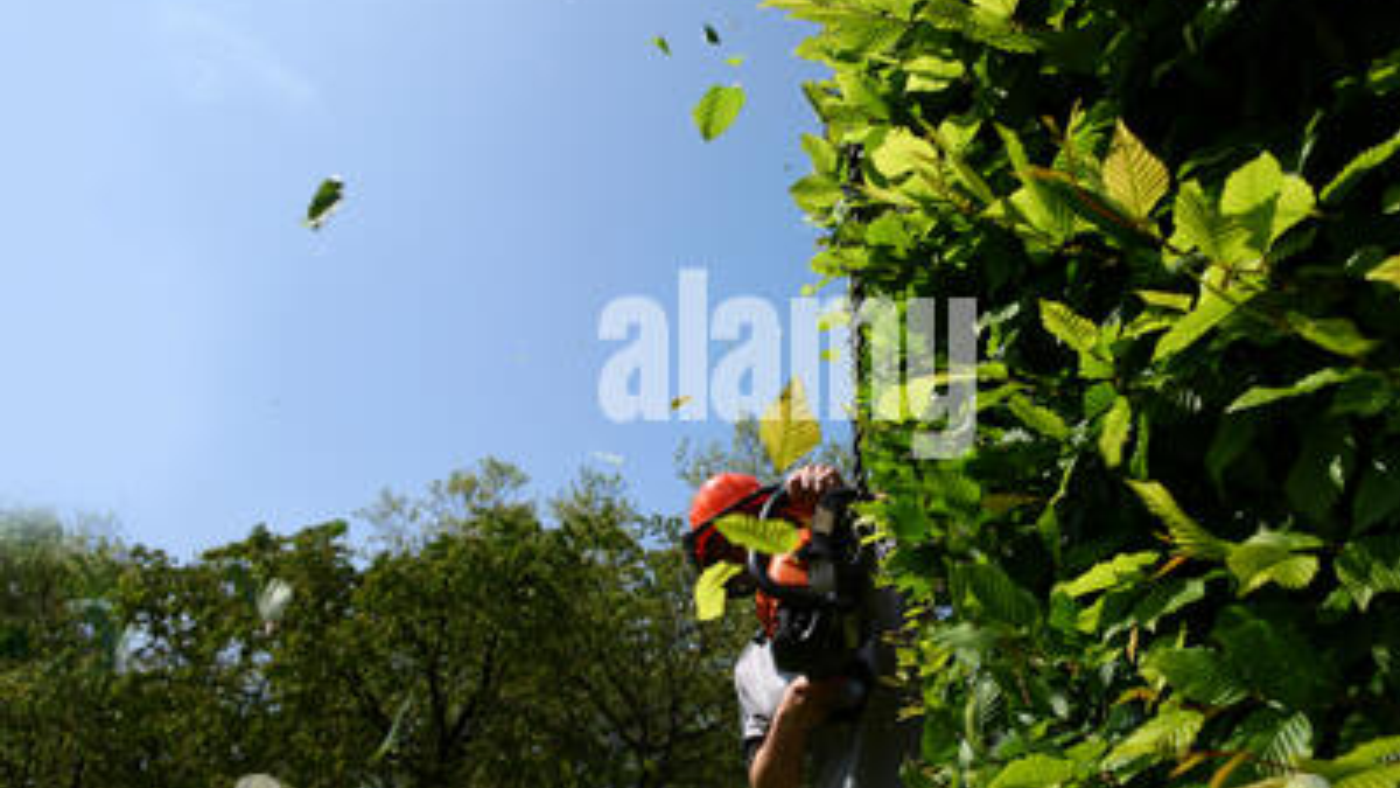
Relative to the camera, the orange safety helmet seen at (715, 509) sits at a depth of 101.5 in.
